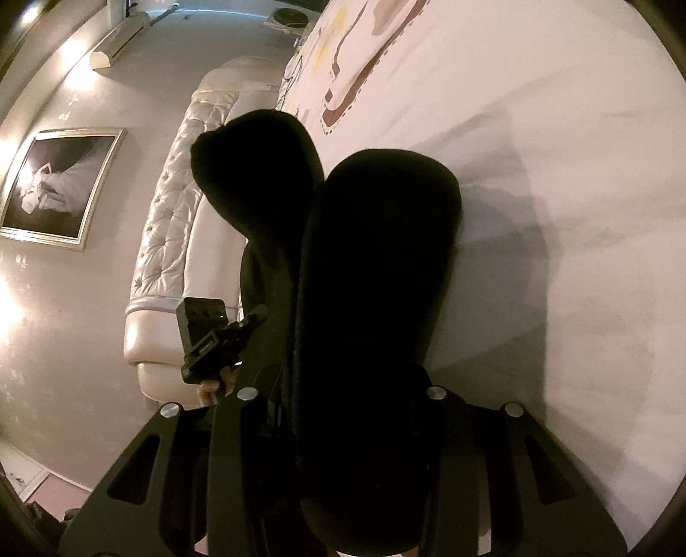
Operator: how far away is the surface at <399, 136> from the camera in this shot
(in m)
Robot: 0.130
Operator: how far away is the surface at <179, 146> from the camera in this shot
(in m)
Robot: 1.103
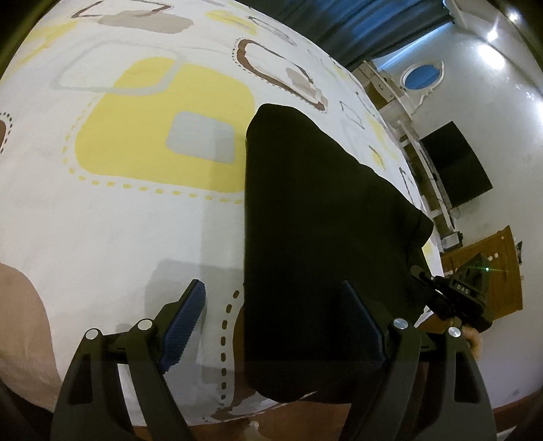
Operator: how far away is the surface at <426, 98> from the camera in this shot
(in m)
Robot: 1.719
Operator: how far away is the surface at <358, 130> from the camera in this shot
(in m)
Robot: 0.530
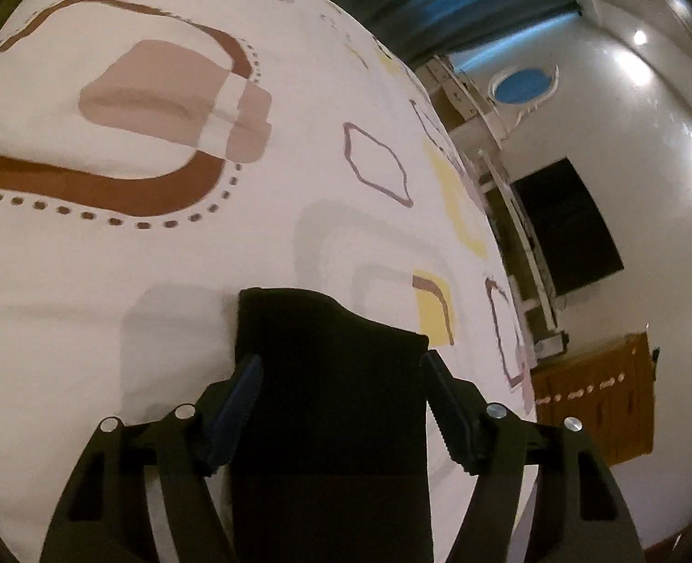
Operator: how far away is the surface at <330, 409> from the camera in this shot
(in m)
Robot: 0.127
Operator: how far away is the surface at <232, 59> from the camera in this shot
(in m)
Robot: 0.161
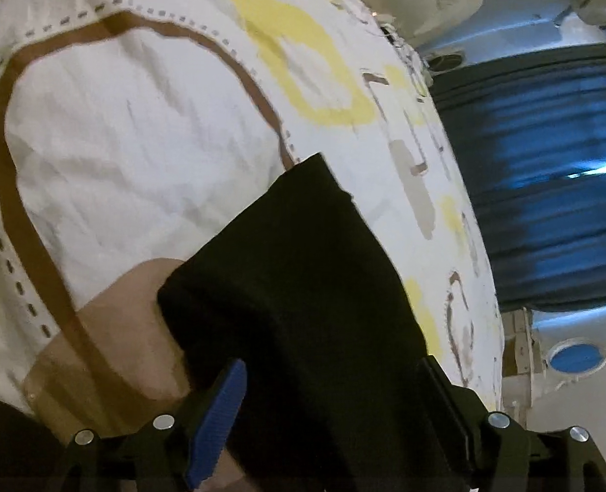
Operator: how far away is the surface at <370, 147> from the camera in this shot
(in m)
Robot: 0.400
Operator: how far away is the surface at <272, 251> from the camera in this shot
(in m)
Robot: 0.171
